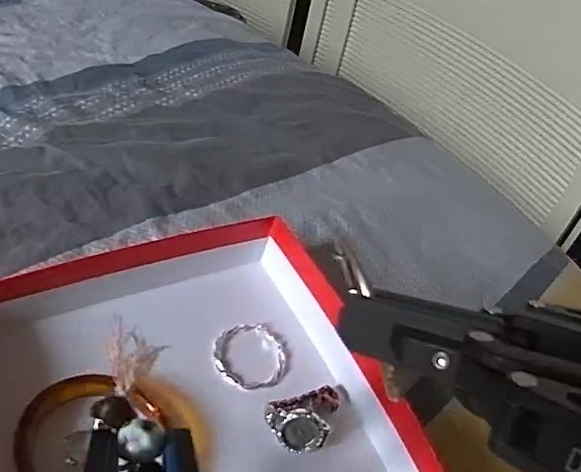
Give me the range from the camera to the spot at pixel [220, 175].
14.9 in or so.
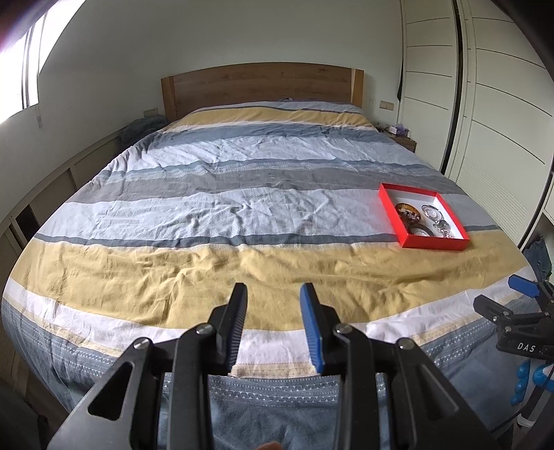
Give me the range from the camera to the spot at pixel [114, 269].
13.1 in or so.
